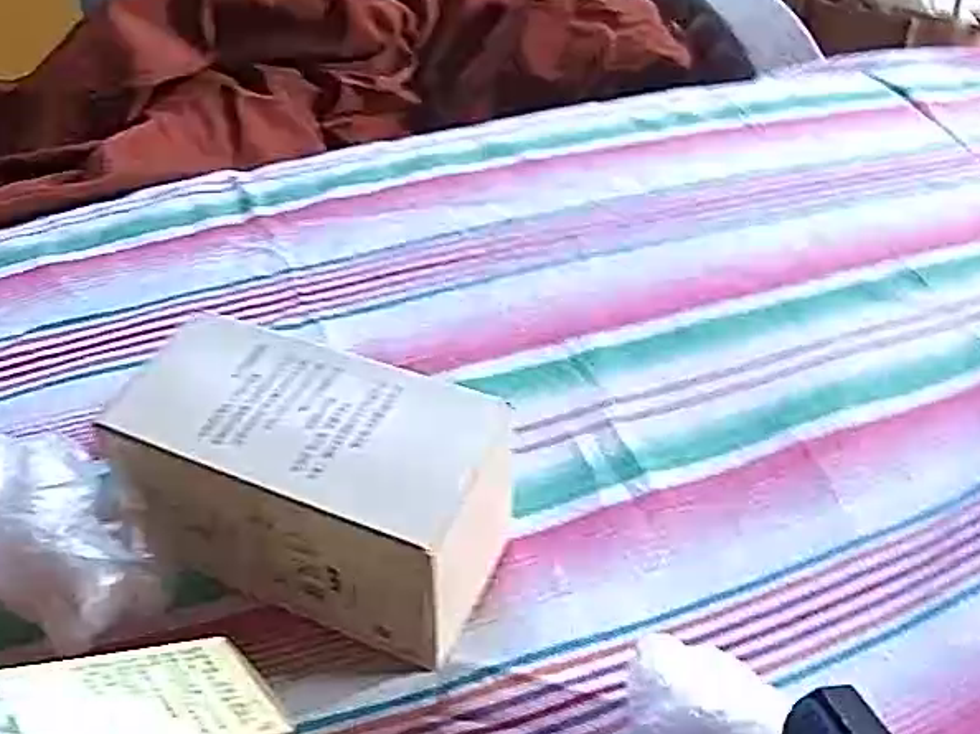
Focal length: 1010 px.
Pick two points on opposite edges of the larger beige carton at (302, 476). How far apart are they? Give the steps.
True size ≈ 6.6 cm
Edge pixels: (253, 594), (353, 357)
Size in pixels = √((353 - 253)² + (594 - 357)²) = 257 px
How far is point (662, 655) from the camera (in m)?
0.210
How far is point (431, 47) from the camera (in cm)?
60.1
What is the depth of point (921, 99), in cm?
45.1
